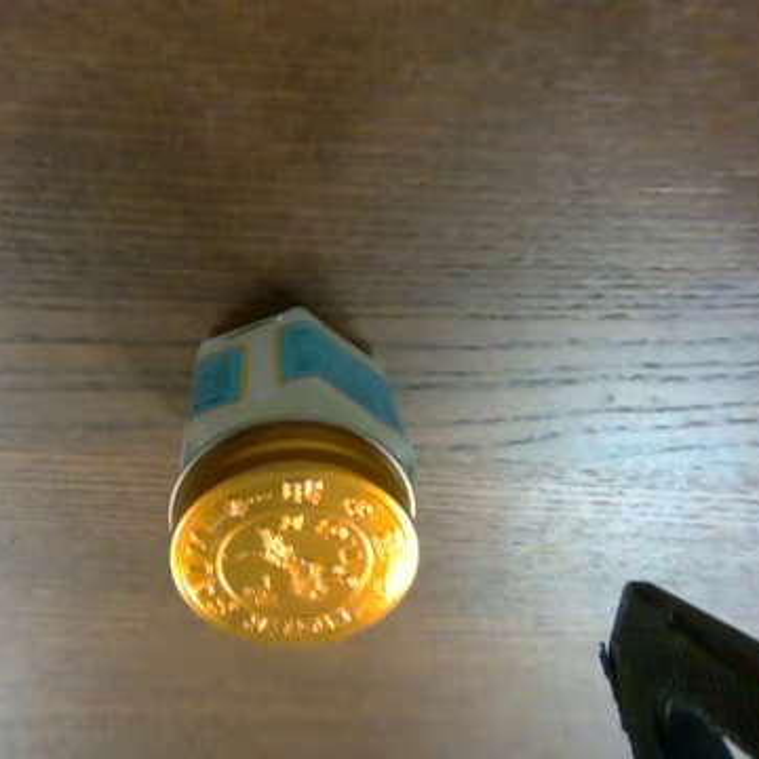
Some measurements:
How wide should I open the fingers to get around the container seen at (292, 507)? Roughly 3.7 cm.
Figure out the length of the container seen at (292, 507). Roughly 6.0 cm.
